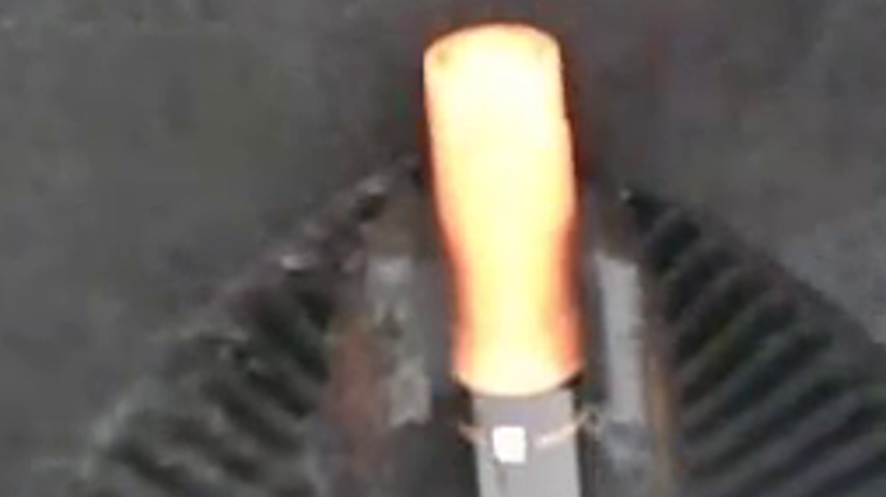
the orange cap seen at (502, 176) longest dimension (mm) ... 28
